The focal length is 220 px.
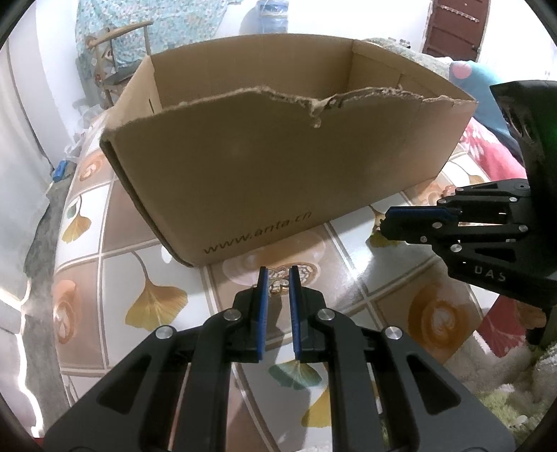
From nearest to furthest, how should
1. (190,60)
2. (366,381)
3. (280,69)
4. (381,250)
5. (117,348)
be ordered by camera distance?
1. (366,381)
2. (117,348)
3. (381,250)
4. (190,60)
5. (280,69)

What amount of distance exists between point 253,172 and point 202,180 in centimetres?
2.3

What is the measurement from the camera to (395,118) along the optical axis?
10.0 cm

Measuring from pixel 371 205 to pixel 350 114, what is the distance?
11.4 cm

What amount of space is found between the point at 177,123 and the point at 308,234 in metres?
0.125

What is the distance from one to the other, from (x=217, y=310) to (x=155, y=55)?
0.880 feet

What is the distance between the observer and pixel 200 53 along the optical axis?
18.6 cm

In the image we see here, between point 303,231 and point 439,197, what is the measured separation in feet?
0.550

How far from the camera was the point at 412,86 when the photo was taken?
0.633 feet

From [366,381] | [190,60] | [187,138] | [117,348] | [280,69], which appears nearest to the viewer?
[366,381]

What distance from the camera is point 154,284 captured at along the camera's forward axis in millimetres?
136

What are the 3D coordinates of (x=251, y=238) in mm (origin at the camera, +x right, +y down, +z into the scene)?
(-17, 8, 140)

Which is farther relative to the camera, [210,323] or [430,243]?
[430,243]

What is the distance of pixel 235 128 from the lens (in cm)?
7.2

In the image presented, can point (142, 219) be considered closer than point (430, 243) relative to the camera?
No

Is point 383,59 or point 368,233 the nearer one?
point 368,233

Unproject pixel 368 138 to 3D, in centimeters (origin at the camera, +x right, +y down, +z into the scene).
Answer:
(4.9, -4.8, 10.5)

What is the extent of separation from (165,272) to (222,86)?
9.11 inches

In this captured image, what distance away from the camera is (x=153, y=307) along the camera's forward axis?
0.415 feet

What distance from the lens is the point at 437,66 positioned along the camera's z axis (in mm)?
487

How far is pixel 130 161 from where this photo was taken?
6.3 centimetres

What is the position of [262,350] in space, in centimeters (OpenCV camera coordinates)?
(-0.6, 4.4, 6.8)

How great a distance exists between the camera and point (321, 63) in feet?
0.833
